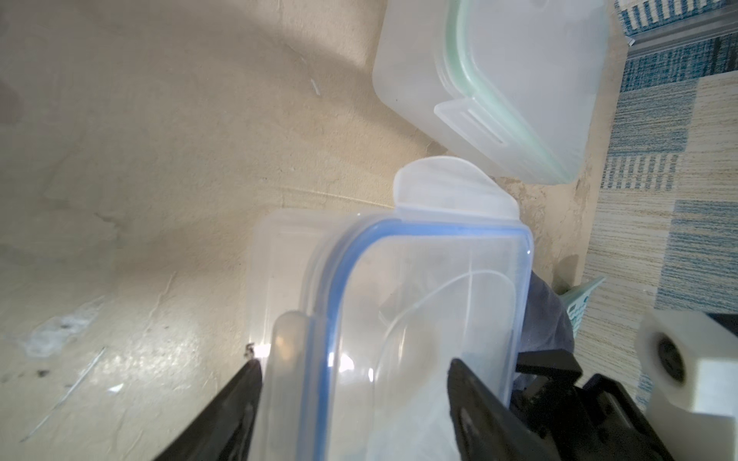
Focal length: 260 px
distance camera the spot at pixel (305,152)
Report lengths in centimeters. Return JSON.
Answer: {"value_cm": 15.3}
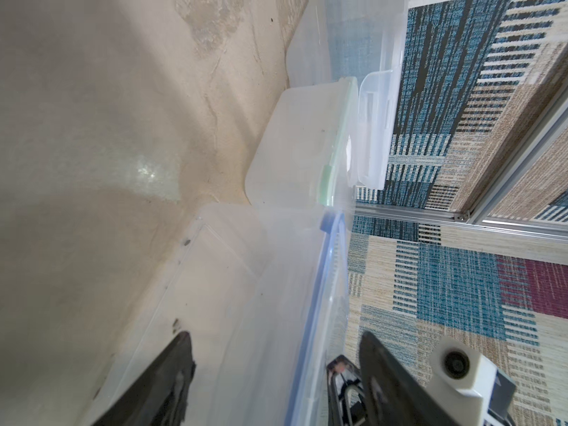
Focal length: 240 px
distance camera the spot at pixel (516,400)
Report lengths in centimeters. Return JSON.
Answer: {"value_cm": 55.1}
